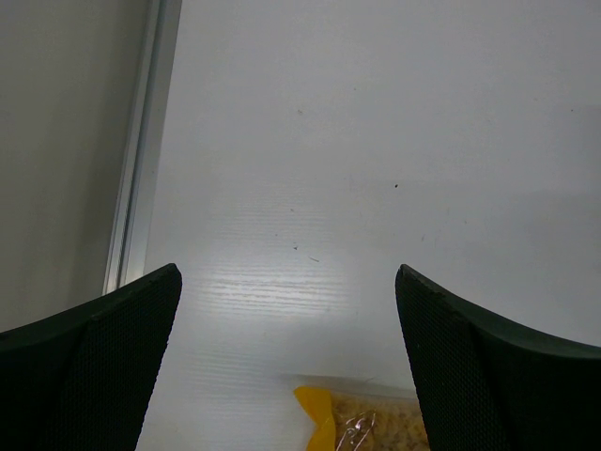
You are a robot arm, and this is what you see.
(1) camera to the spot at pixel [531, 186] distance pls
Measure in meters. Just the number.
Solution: 0.400
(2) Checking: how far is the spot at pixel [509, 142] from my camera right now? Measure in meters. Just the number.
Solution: 0.413
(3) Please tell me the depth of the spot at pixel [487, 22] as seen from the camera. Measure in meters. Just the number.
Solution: 0.452
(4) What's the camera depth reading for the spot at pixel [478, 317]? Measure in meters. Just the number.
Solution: 0.089
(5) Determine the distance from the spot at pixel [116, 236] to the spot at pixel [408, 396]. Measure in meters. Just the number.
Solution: 0.340
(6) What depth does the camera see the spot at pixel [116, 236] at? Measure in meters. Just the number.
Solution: 0.397
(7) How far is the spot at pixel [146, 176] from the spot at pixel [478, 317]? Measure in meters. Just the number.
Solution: 0.395
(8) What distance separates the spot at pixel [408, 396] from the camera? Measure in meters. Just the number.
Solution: 0.348
